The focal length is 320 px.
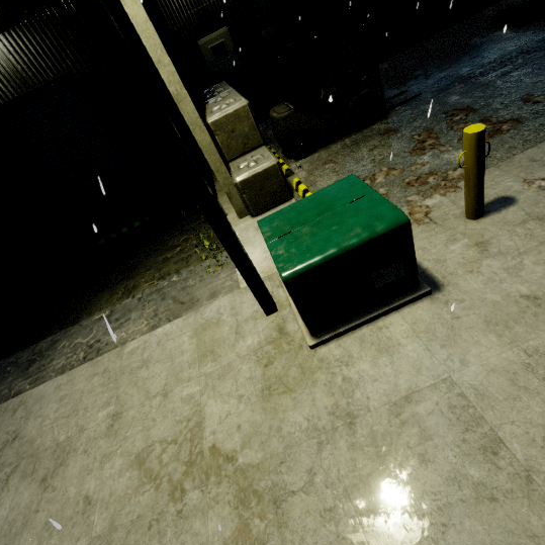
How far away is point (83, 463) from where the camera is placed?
151 inches

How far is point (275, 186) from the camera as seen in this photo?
21.7 ft

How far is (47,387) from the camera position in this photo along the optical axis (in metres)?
5.11

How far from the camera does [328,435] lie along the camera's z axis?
9.90 ft

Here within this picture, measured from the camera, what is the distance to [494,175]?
184 inches

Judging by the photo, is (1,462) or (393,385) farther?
(1,462)

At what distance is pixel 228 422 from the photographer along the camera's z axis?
138 inches

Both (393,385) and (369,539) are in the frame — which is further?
(393,385)

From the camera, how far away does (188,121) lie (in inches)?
228

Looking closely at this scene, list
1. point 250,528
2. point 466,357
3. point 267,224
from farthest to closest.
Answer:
point 267,224
point 466,357
point 250,528

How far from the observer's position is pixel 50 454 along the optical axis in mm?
4114

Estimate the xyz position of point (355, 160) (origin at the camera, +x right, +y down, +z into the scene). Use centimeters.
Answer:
(177, -241, 689)

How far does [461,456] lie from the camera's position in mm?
2540

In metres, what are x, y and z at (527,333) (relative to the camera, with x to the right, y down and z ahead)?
(2.33, 0.55, 2.99)

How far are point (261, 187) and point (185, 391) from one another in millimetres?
4173

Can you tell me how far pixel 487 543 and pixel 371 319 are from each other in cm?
198

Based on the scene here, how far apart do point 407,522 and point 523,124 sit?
6.28 metres

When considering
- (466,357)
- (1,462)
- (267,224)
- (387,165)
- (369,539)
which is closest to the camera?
(369,539)

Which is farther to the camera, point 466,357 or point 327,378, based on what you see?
point 327,378

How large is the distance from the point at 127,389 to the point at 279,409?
228cm

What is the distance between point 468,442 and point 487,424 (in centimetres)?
22

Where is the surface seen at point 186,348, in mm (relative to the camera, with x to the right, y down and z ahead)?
(-1205, 1055, 4542)

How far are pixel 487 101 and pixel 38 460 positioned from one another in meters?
9.67
